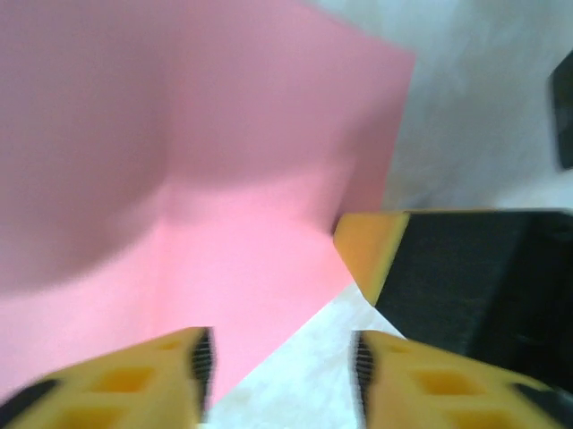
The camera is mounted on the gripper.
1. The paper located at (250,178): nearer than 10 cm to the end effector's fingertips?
yes
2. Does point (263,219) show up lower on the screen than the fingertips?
no
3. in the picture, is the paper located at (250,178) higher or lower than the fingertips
higher
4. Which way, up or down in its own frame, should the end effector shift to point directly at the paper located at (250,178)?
up
